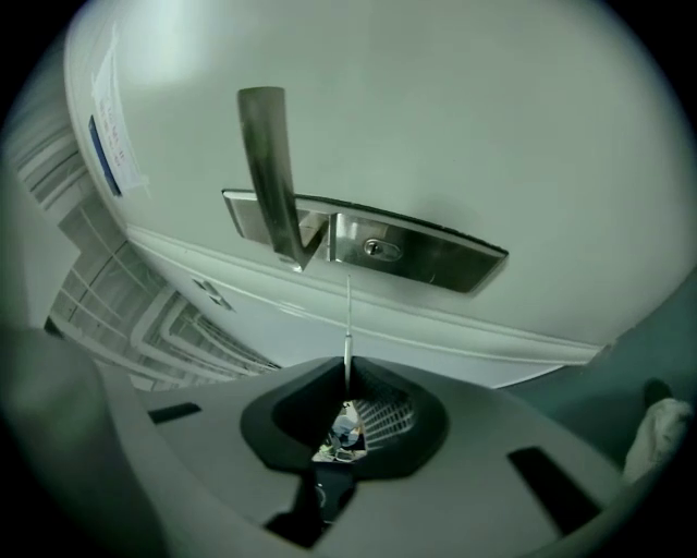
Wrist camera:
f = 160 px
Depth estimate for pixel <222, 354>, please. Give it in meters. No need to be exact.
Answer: 1.52 meters.
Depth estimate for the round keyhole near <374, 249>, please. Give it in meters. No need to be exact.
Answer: 0.16 meters.
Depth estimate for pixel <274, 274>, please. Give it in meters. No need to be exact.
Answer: 0.27 meters.
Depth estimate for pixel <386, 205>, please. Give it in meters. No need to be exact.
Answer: 0.14 meters.
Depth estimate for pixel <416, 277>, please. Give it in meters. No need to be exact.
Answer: 0.18 meters.
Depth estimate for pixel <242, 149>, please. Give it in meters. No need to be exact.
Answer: 0.12 meters.
